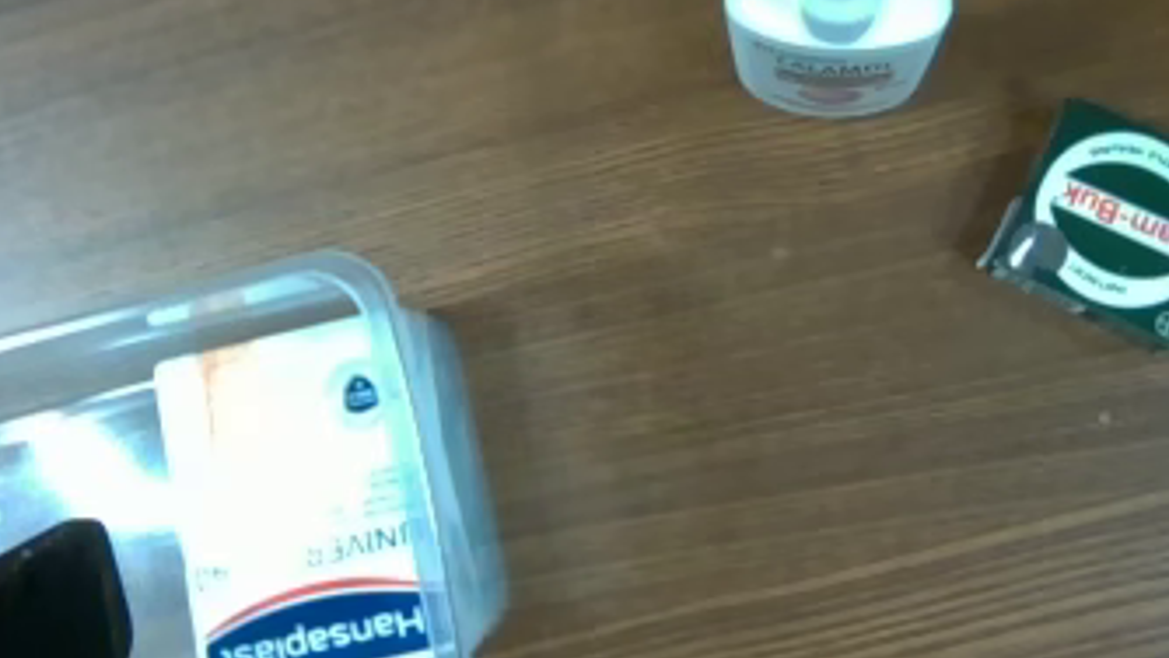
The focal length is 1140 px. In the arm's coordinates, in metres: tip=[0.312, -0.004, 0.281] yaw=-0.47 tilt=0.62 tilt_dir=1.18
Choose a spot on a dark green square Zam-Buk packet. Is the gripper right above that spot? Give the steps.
Dark green square Zam-Buk packet: pixel (1121, 222)
Spot straight below the gripper: (751, 431)
Error right in the image ≈ 0.118 m
Error up in the image ≈ 0.066 m
Image right, in the arm's axes = (cos(yaw), sin(yaw)) = (cos(-0.47), sin(-0.47)) = (0.892, -0.453)
Image up, in the arm's axes = (-sin(yaw), cos(yaw)) = (0.453, 0.892)
Move = error right × image right + error up × image up = 0.118 × (0.892, -0.453) + 0.066 × (0.453, 0.892) = (0.135, 0.005) m
Target = tip + move = (0.312, -0.004) + (0.135, 0.005) = (0.447, 0.001) m
Length of the move = √(0.135² + 0.005²) = 0.135 m
Lined up (within 0.02 m)? 0.135 ≥ 0.02, so no
